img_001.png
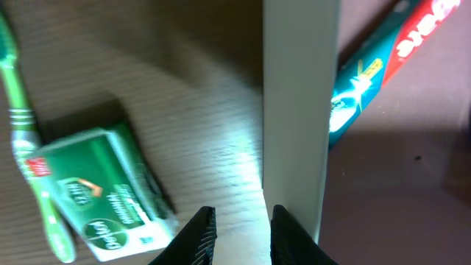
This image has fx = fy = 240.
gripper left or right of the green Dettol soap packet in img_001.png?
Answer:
Right.
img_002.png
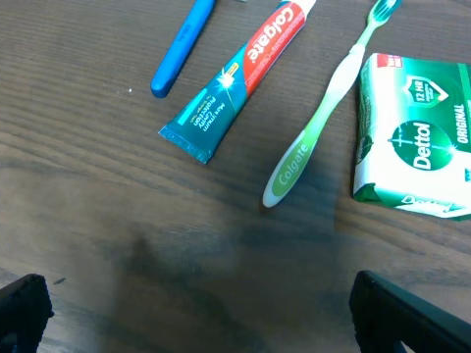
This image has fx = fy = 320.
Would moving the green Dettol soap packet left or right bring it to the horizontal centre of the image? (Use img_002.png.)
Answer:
Left.
